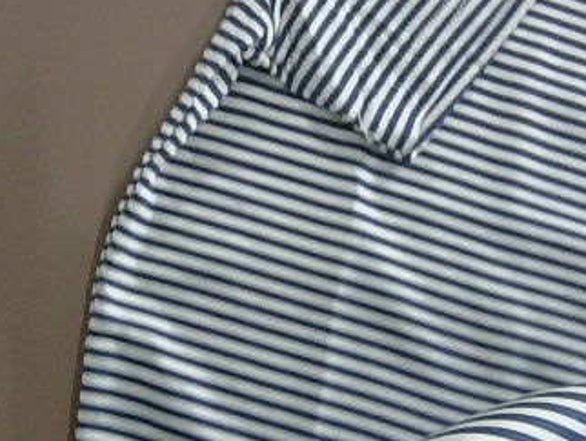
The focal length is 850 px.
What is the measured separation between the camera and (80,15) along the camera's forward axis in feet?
1.03

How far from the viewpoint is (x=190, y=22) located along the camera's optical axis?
322mm

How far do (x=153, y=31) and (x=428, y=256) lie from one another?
135mm

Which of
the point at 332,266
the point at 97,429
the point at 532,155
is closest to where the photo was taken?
the point at 97,429

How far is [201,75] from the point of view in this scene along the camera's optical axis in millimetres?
319

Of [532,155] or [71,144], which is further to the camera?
[532,155]

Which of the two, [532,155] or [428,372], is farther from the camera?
[532,155]

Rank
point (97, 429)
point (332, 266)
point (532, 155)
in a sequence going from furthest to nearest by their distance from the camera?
point (532, 155) → point (332, 266) → point (97, 429)

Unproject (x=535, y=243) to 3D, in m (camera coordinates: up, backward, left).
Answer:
(-0.009, -0.339, -0.094)

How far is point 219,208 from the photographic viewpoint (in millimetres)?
317

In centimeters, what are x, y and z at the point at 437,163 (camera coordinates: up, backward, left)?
(2.3, -33.6, -5.6)

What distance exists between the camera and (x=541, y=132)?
0.35 m

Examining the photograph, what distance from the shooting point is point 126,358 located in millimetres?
304

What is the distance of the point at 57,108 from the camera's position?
1.011ft

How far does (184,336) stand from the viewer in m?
0.31

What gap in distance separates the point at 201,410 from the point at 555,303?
14.2cm

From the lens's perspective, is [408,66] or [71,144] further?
[408,66]

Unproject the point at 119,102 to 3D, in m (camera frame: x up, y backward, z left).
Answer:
(0.044, -0.313, 0.065)

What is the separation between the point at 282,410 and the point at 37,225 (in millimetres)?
112

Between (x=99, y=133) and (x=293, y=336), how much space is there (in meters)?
0.10

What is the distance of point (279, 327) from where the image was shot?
316mm

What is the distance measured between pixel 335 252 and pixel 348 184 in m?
0.03
